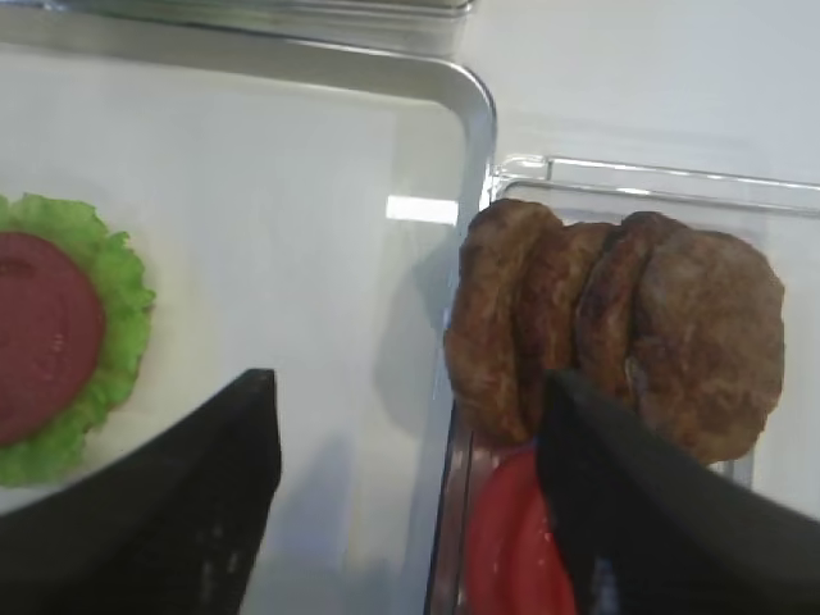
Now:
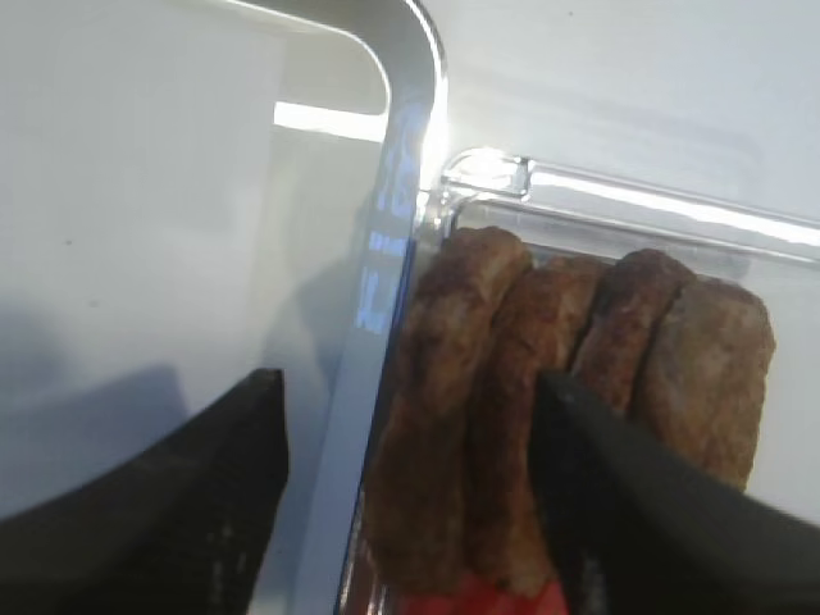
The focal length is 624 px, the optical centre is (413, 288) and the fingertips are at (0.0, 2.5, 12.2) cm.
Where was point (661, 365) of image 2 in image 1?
[650, 276]
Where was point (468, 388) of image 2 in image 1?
[507, 287]
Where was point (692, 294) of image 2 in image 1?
[677, 235]
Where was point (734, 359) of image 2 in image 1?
[706, 270]
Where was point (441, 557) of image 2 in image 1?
[496, 389]
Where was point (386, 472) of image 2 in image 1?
[453, 326]
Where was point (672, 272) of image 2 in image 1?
[661, 222]
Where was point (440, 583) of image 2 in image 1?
[498, 414]
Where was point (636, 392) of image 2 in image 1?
[633, 295]
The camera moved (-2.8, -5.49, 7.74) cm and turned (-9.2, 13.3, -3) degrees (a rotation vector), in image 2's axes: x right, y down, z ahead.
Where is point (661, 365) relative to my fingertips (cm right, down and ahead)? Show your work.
Match in image 1: (650, 276)
Lens distortion: small
With the camera's turn undone = (650, 276) rotated by (9.2, -13.3, 3) degrees = (500, 186)
Shift in y = 186 − 365 = -179 px
Pixels from centre = 186 − 288 = -102 px
Depth = (focal length × move down − pixels from centre × move ahead) ÷ shift = (624 × (-5.49) − (-102) × 7.74) ÷ (-179) = (-3425.76 − (-789.48)) ÷ (-179) = -2636.28 ÷ (-179) = 14.7 cm
Right of the camera = (x − centre x) × depth ÷ focal length = (661 − 413) × 14.7 ÷ 624 = 5.8 cm
Down from the camera = (y − centre y) × depth ÷ focal length = (365 − 288) × 14.7 ÷ 624 = 1.8 cm
Offset = (right, down, depth) − fingertips = (5.8, 1.8, 14.7) − (0.0, 2.5, 12.2) = (5.8, -0.7, 2.5) cm
Is that point where the fingertips would close? no
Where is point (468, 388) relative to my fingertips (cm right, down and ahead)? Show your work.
Match in image 1: (507, 287)
Lens distortion: small
With the camera's turn undone = (507, 287) rotated by (9.2, -13.3, 3) degrees = (364, 187)
Shift in y = 187 − 388 = -201 px
Pixels from centre = 187 − 288 = -101 px
Depth = (focal length × move down − pixels from centre × move ahead) ÷ shift = (624 × (-5.49) − (-101) × 7.74) ÷ (-201) = (-3425.76 − (-781.74)) ÷ (-201) = -2644.02 ÷ (-201) = 13.2 cm
Right of the camera = (x − centre x) × depth ÷ focal length = (468 − 413) × 13.2 ÷ 624 = 1.2 cm
Down from the camera = (y − centre y) × depth ÷ focal length = (388 − 288) × 13.2 ÷ 624 = 2.1 cm
Offset = (right, down, depth) − fingertips = (1.2, 2.1, 13.2) − (0.0, 2.5, 12.2) = (1.2, -0.4, 1.0) cm
Is that point where the fingertips would close? maybe
